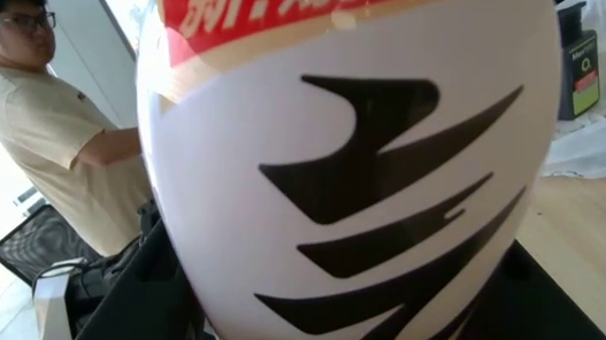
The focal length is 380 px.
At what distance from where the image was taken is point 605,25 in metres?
0.548

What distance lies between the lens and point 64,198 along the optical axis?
101.6 cm

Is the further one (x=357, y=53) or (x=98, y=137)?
(x=98, y=137)

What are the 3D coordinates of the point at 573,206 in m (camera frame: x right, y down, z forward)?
(0.258, 0.035, 0.361)

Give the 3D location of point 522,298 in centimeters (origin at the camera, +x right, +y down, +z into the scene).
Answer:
(4.4, 2.6, 7.5)

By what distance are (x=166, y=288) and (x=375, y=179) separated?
5.0 centimetres

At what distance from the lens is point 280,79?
0.052 m

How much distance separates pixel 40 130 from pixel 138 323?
107.5 centimetres

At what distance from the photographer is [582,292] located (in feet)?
0.939

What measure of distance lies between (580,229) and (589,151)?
4.18 inches

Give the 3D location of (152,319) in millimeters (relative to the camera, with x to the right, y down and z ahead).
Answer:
(-29, 29, 70)

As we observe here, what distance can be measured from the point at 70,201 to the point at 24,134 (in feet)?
0.679

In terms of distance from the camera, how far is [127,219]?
1.071 meters

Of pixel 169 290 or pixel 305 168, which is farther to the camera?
pixel 169 290

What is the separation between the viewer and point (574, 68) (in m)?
0.508

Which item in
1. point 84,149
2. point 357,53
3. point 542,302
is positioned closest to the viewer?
point 357,53

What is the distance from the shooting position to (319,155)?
0.054 m

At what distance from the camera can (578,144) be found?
400 mm

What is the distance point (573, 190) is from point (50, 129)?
3.519ft

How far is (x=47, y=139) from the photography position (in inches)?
36.68

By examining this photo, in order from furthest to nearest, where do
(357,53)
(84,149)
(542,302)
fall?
(84,149)
(542,302)
(357,53)

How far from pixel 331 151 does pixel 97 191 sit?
1.125m
